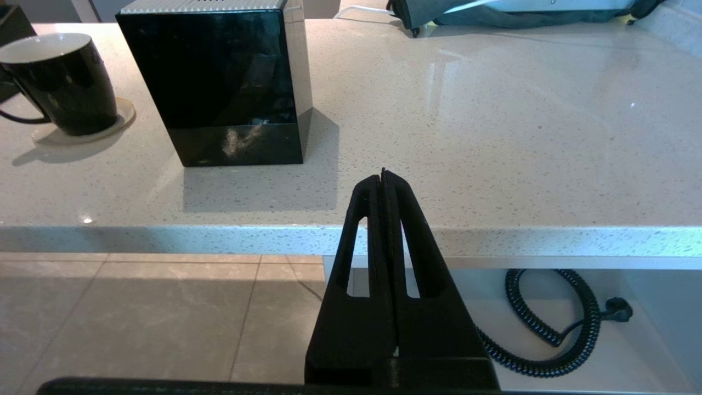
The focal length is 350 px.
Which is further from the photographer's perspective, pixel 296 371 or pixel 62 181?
pixel 296 371

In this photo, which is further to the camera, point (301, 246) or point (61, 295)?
point (61, 295)

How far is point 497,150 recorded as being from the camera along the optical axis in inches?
14.76

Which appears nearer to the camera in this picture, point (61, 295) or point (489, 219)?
point (489, 219)

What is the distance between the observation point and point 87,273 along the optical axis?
1407 millimetres

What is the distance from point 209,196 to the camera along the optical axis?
337mm

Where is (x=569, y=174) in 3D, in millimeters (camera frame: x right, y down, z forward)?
(213, -24, 341)

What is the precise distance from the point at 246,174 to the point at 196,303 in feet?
3.695

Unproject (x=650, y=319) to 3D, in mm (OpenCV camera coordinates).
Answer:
(536, 214, 624)

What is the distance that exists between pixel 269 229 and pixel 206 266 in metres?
1.203

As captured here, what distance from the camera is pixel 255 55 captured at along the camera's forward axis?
0.942 ft

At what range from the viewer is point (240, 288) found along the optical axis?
1.330m

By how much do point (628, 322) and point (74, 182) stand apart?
0.856m

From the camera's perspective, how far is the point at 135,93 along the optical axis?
0.497m

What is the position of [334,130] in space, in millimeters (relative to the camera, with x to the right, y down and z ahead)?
(-19, -81, 412)

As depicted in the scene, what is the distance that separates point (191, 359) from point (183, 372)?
43 mm

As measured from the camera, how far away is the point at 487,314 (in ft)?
2.111

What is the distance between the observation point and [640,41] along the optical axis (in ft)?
1.897

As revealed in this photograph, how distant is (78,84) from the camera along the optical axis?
38.3cm

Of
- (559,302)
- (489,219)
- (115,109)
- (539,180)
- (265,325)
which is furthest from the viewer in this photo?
(265,325)

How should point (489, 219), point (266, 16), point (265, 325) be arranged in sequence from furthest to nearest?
point (265, 325)
point (489, 219)
point (266, 16)

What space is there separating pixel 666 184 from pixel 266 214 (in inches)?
14.72

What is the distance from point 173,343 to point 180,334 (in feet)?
0.111
